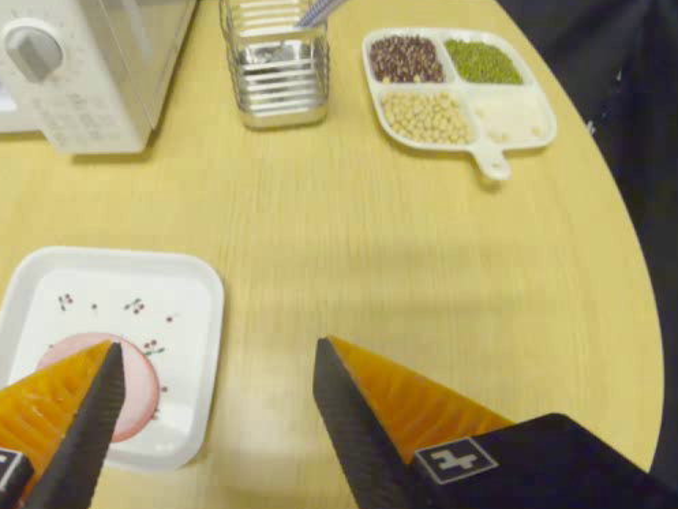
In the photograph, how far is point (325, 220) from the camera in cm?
29.4

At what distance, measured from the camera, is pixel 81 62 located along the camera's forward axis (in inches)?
7.89

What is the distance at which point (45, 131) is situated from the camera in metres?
0.259

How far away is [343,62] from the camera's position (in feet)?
1.223

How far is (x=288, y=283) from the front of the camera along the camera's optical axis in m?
0.271

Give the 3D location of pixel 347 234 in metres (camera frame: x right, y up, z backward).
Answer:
(0.005, 0.015, -0.290)

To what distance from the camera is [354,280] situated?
275 millimetres

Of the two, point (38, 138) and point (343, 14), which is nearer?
point (38, 138)

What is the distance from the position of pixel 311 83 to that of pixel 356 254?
0.481ft

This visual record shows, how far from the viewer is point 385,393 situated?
0.120m

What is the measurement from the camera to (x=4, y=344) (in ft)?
0.712

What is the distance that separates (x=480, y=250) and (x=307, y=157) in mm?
147

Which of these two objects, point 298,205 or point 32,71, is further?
point 298,205

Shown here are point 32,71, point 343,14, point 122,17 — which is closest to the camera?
point 32,71

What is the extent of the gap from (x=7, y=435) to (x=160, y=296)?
186 mm

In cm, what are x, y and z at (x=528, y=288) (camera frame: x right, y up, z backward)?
(13.1, -3.1, -27.9)

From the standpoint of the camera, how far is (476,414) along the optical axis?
110mm

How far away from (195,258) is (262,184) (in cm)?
8.3

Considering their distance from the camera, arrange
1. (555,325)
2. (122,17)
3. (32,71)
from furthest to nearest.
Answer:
(555,325), (122,17), (32,71)

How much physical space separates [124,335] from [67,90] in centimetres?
18.5

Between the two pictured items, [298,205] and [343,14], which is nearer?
[298,205]

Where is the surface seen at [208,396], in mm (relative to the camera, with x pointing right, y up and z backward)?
(-65, -90, -222)

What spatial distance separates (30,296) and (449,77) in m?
0.384
